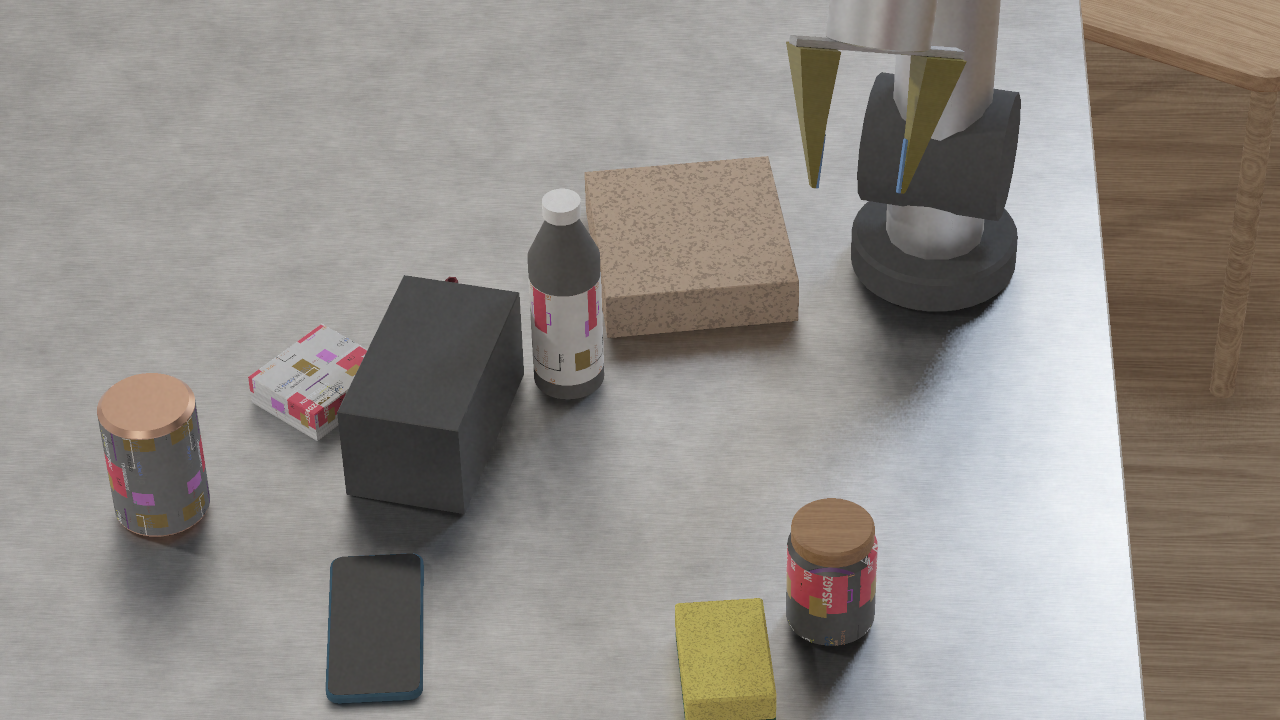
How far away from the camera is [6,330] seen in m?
2.54

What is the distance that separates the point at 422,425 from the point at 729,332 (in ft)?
1.07

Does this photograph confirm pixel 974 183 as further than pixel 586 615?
Yes

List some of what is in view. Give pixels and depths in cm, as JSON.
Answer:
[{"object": "can", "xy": [154, 454], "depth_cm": 229.0}, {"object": "bottle", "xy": [565, 301], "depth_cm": 239.4}]

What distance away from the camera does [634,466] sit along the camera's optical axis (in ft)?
7.88

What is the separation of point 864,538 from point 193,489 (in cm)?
52.2

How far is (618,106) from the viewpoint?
108.63 inches

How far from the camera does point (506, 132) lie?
2733 mm

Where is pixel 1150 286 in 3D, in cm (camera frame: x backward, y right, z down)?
(-365.6, 61.1, -8.8)

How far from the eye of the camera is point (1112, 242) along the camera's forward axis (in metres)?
3.72

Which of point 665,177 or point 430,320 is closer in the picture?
point 430,320

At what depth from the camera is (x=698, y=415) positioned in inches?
96.22

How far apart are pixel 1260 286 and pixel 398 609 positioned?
1679mm

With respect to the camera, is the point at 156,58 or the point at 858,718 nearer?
the point at 858,718

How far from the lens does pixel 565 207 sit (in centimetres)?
235.7

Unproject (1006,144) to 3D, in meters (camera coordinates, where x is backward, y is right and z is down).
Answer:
(-2.462, 0.296, -0.174)

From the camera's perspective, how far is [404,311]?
94.94 inches

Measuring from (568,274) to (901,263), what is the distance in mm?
311
